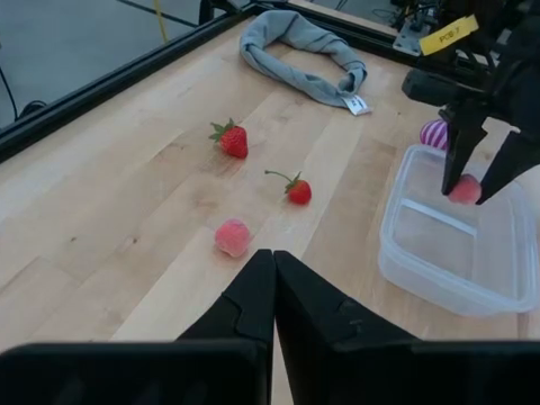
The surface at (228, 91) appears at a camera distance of 20 inches.
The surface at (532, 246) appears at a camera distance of 12 inches.
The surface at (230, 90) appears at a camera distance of 20 inches.
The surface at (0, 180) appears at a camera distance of 13 inches.
